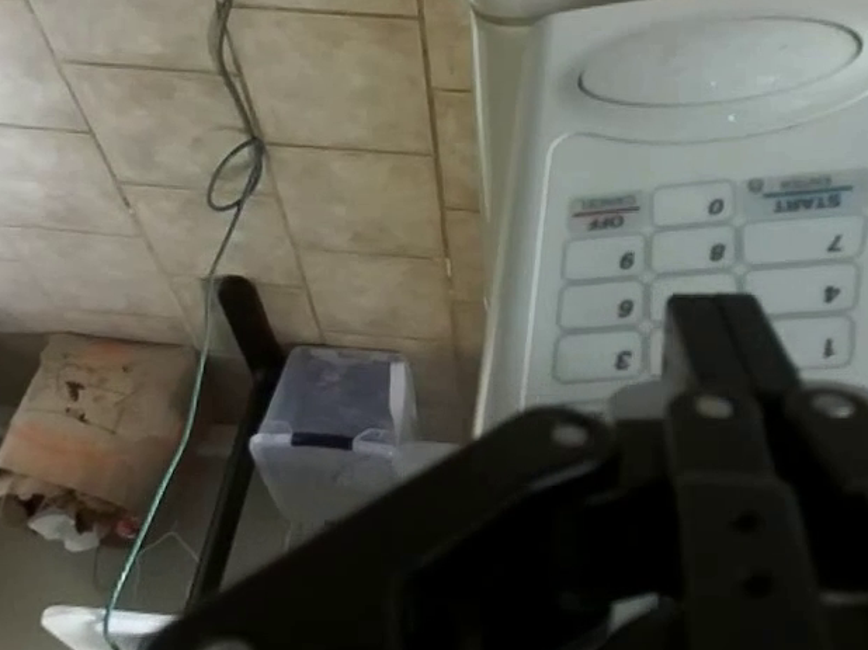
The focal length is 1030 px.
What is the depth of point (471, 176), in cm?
184.3
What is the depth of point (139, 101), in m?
1.778
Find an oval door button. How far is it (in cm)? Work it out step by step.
Position in the image: (736, 58)
Opposite edges: (585, 69), (858, 54)
Size in the image = √((858 − 585)² + (69 − 54)²) = 273 px
True size ≈ 6.3 cm
Depth = focal length × true size / size in the image = 1030 × 6.3 / 273 = 23.8 cm
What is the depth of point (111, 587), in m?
2.413
